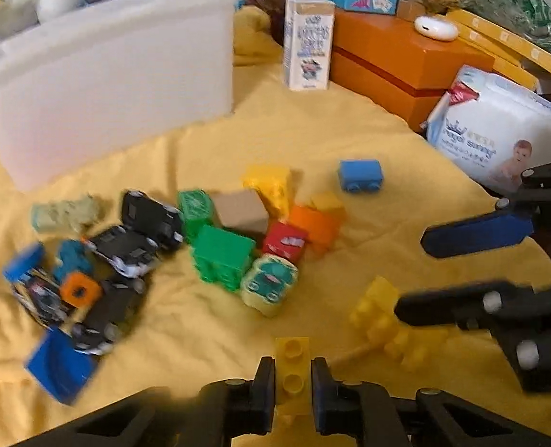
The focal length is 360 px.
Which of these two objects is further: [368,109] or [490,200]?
[368,109]

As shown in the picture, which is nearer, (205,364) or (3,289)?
(205,364)

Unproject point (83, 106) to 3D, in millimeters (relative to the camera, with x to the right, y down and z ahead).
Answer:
(-164, -107, 267)

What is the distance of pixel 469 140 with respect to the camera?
0.279 m

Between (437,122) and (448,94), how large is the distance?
3.1 centimetres

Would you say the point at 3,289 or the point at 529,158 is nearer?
the point at 3,289

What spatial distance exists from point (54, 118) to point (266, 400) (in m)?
0.289

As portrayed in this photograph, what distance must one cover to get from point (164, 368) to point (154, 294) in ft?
0.161

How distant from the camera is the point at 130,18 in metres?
0.231

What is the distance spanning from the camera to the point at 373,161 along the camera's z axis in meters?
0.267

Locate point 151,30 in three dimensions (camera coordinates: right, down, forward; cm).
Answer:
(-10.2, -16.4, 25.4)

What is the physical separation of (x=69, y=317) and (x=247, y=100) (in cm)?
29.0

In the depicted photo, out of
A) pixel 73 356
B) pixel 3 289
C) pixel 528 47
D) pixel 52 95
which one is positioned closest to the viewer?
pixel 73 356

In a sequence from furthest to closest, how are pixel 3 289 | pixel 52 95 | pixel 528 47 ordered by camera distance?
pixel 528 47 → pixel 52 95 → pixel 3 289

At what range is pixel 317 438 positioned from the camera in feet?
0.461

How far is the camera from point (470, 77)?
0.280 m

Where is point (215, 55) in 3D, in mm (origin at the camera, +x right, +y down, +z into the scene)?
(-55, -158, 303)

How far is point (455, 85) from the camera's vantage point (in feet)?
0.892

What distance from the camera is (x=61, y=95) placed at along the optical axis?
0.814 feet

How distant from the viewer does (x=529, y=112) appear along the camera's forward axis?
0.794 feet

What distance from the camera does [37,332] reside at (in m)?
0.180

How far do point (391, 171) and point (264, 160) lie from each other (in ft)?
0.342

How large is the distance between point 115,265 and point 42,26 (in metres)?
0.327
